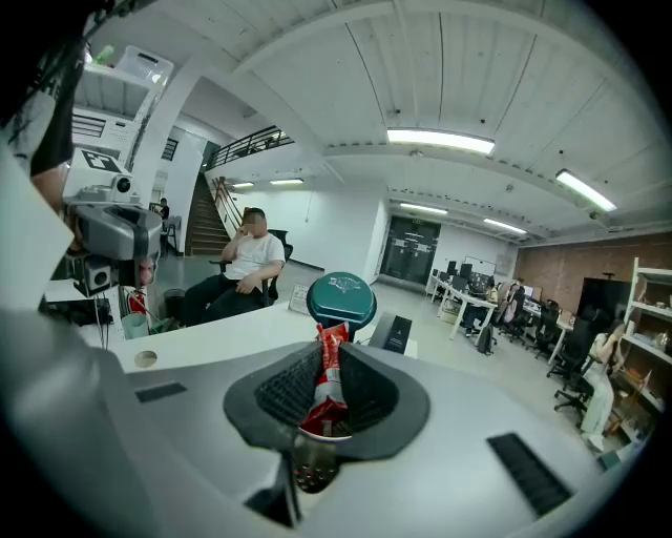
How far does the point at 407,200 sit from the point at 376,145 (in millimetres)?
2155

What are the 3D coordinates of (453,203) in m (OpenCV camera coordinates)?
(3.072, -1.604, 3.385)

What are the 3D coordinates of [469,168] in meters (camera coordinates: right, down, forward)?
(2.237, -1.598, 1.889)

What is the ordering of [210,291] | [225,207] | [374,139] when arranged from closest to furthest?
[210,291] < [374,139] < [225,207]

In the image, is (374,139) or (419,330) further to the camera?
(419,330)

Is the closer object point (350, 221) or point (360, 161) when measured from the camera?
point (360, 161)

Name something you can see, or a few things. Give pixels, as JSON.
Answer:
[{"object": "crumpled red tea bag", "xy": [328, 371]}]

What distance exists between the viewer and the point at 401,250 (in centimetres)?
529.0

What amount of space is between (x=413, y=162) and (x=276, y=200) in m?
4.106

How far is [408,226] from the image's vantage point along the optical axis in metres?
5.124

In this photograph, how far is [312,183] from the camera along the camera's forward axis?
424.4 cm

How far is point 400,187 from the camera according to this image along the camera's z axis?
144.01 inches

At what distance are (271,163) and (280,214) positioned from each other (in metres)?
1.628

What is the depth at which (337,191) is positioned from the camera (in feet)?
12.910

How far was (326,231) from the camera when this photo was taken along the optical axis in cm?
414.0

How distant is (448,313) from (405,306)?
1.014 metres

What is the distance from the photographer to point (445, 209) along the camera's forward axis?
10.986ft

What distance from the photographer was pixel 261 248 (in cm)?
138.8
